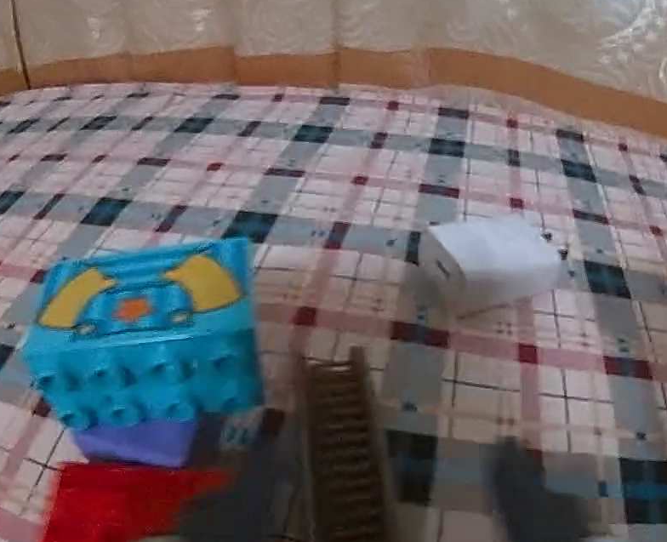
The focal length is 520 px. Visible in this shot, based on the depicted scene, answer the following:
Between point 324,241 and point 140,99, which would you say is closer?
point 324,241

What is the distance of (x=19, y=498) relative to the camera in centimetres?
13.4

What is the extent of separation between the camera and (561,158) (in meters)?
0.310

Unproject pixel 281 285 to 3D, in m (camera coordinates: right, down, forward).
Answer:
(-0.021, 0.006, 0.210)

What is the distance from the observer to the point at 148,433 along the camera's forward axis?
13.3 centimetres

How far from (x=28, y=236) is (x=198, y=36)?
0.740ft

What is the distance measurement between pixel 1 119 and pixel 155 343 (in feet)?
1.328

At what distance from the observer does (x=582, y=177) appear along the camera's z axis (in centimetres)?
29.2

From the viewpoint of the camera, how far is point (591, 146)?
330mm

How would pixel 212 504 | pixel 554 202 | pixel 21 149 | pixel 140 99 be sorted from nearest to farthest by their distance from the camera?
pixel 212 504, pixel 554 202, pixel 21 149, pixel 140 99

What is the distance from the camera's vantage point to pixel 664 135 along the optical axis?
0.340 m

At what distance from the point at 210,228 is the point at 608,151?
0.275 metres

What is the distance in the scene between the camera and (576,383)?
17.2cm

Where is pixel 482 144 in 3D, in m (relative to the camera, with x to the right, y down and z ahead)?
(0.094, -0.083, 0.318)

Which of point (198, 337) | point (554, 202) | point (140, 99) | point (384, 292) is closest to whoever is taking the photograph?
point (198, 337)

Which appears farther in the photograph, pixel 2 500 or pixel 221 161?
pixel 221 161

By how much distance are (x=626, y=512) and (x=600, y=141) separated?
288 millimetres

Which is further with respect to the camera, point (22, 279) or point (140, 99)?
point (140, 99)

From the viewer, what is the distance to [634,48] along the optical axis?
0.308m

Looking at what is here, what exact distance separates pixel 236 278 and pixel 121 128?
0.859 ft

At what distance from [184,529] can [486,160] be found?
276mm

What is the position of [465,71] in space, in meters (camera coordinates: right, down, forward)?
(0.098, -0.155, 0.371)

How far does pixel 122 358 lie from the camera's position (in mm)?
120
